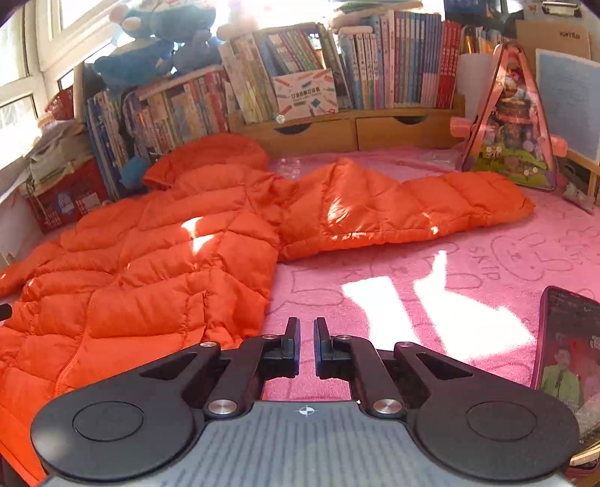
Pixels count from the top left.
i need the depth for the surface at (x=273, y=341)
101 millimeters.
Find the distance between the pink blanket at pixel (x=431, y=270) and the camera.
253 millimeters.
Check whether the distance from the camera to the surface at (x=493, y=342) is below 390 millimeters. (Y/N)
Y.
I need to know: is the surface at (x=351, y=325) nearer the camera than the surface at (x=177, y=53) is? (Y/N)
Y.
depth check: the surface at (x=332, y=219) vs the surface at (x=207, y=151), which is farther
The surface at (x=207, y=151).
